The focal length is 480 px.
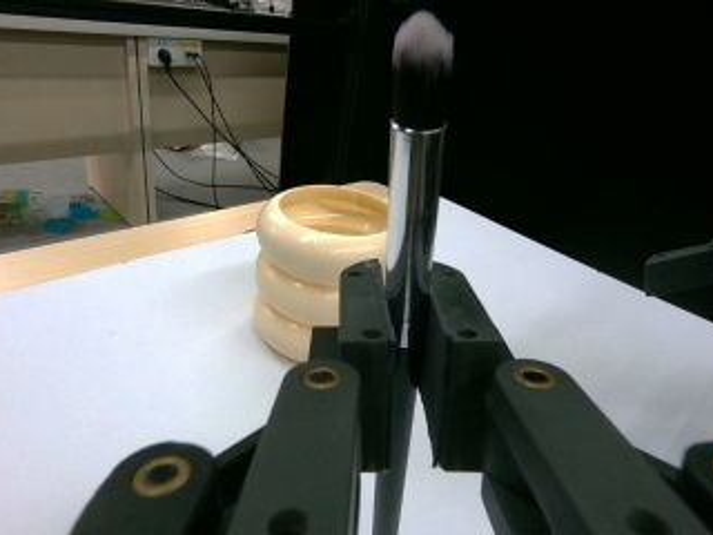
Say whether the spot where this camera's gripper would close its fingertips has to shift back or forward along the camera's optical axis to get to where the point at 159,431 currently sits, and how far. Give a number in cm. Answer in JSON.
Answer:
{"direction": "forward", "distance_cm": 15.2}

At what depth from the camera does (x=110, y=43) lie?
1392 millimetres

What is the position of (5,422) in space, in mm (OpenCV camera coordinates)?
(-187, 83, 255)

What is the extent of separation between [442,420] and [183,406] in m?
0.238

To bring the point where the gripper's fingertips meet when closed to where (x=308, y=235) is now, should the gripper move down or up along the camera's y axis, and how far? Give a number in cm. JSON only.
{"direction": "up", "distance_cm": 2.5}

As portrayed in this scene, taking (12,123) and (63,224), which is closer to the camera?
(12,123)

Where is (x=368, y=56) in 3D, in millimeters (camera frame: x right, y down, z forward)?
(34, -576, 1313)

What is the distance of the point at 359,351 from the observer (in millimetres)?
77

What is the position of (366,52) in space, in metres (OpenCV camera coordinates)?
(0.027, -0.585, 1.306)

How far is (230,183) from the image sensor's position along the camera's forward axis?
224.8 cm

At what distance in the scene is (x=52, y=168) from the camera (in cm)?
213.0

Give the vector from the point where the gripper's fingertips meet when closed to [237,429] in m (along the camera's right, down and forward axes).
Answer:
(-0.078, 0.085, 0.162)

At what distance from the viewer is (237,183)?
2.261m

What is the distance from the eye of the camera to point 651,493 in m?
0.048

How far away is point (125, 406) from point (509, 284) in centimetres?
34.3

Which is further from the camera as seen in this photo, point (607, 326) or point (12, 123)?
point (12, 123)

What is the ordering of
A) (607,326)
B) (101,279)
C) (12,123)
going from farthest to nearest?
1. (12,123)
2. (607,326)
3. (101,279)

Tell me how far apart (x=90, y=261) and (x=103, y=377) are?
0.584ft

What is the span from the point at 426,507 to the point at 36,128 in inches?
61.89

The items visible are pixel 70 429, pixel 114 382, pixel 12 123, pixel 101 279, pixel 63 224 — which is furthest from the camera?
pixel 63 224

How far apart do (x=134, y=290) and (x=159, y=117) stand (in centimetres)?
140.5

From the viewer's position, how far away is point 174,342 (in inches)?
12.94

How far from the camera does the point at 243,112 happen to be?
1778mm

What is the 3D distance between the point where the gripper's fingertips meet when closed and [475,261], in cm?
39.8

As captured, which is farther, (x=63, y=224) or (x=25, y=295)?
(x=63, y=224)

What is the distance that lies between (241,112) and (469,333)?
1.844m

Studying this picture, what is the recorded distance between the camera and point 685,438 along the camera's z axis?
1.044 feet
